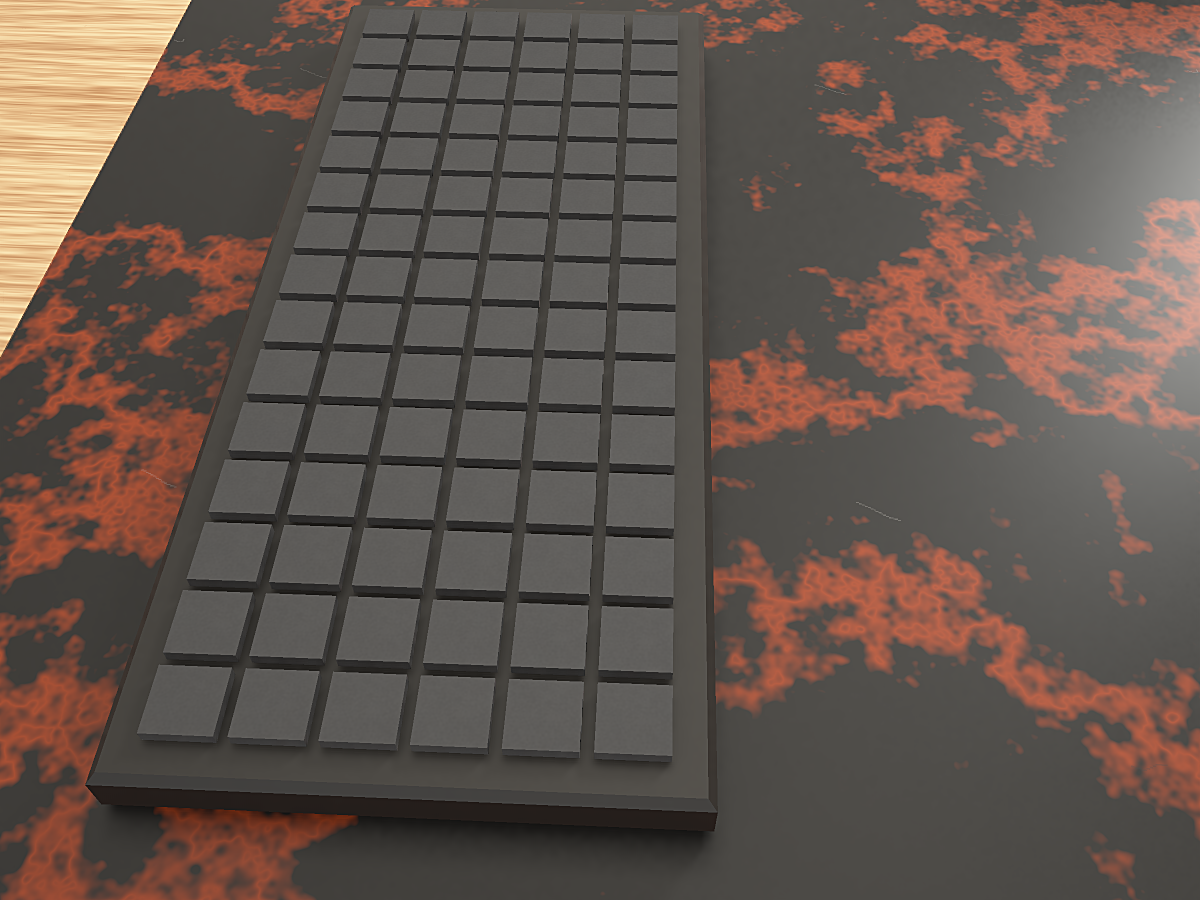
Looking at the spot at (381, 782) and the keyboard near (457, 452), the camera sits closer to the spot at (381, 782).
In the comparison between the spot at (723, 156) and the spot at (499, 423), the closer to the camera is the spot at (499, 423).
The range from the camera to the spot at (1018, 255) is 359 millimetres.
